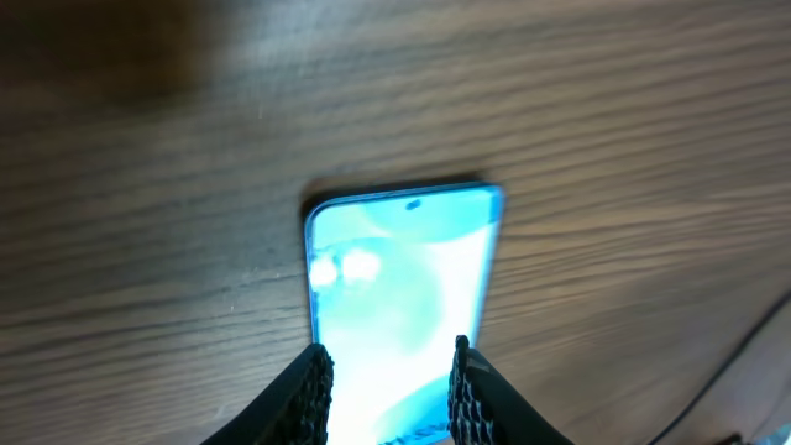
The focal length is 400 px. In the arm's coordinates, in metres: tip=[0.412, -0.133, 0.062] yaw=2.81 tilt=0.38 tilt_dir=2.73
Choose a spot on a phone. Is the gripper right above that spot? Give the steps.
Phone: pixel (399, 245)
Going straight down, the gripper lands at: (333, 245)
Offset right in the image ≈ 0.026 m
Offset up in the image ≈ -0.006 m
Image right, in the arm's axes = (cos(yaw), sin(yaw)) = (cos(2.81), sin(2.81)) = (-0.946, 0.326)
Image up, in the arm's axes = (-sin(yaw), cos(yaw)) = (-0.326, -0.946)
Move = offset right * image right + offset up * image up = 0.026 * (-0.946, 0.326) + (-0.006) * (-0.326, -0.946) = (-0.023, 0.014) m
Target = tip + move = (0.412, -0.133) + (-0.023, 0.014) = (0.389, -0.119) m
Length of the move = sqrt((-0.023)^2 + 0.014^2) = 0.027 m
Lined up (within 0.02 m)? 0.027 >= 0.02, so no
